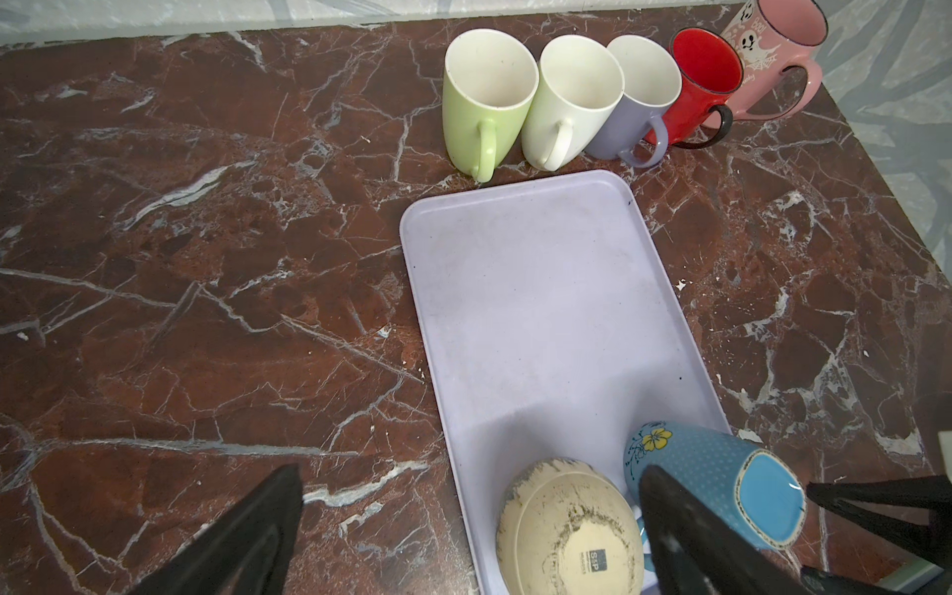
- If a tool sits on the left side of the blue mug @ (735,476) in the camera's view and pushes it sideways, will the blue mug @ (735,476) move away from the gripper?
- Yes.
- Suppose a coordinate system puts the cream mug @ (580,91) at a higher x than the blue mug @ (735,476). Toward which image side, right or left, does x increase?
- Left.
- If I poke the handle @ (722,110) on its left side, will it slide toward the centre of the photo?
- No.
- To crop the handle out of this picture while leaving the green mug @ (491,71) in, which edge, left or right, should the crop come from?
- Right.
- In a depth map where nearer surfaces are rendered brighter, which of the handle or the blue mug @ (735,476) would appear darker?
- The handle.
